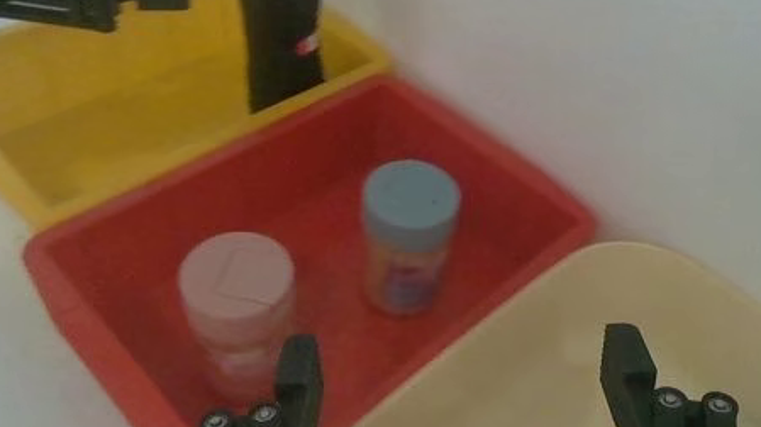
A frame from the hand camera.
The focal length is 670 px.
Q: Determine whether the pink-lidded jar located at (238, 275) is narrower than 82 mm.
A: Yes
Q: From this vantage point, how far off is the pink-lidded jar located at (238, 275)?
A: Depth: 29.3 cm.
